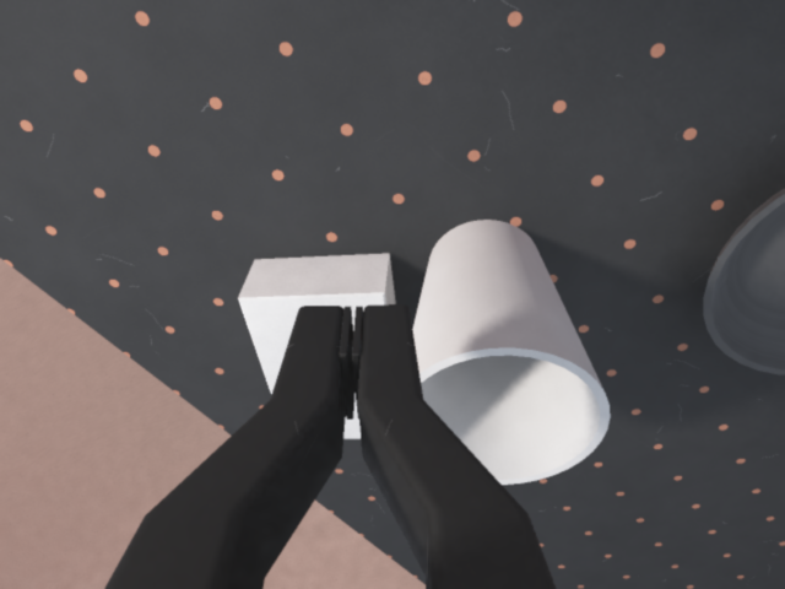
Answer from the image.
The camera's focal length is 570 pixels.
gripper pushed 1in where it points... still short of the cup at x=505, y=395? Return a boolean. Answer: true
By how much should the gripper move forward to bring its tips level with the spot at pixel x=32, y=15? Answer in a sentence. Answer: To be level with the spot at pixel x=32, y=15, the gripper must still advance 12.0cm.
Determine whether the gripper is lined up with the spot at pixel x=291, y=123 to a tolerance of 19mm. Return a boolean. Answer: false
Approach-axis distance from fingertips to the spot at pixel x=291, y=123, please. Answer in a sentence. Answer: The approach-axis offset between the TCP and the spot at pixel x=291, y=123 is 11.4cm.
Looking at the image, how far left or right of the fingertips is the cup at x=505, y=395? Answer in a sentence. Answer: To be in line with the cup at x=505, y=395, the fingertips should slide 5.2cm to the right.
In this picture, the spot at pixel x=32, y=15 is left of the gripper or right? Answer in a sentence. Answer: The spot at pixel x=32, y=15 is positioned to the gripper's left.
